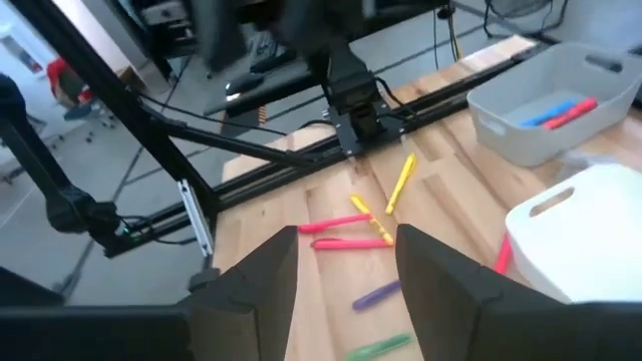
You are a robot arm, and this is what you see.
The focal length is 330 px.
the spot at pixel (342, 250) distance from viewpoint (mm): 503
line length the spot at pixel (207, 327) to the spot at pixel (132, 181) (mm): 3431
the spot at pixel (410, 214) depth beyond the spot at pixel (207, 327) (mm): 466
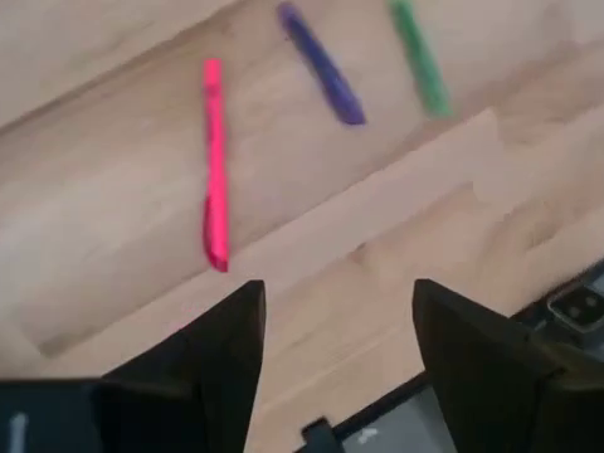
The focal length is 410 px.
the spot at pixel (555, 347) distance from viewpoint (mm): 68
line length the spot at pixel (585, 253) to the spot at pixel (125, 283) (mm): 404
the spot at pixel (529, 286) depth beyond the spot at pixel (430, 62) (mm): 93
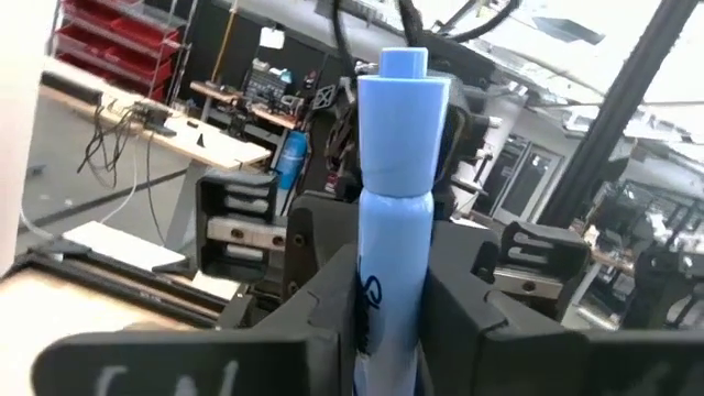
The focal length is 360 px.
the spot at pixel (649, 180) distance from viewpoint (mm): 4431
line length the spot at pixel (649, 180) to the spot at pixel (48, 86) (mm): 5871
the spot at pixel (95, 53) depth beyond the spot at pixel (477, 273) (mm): 3867
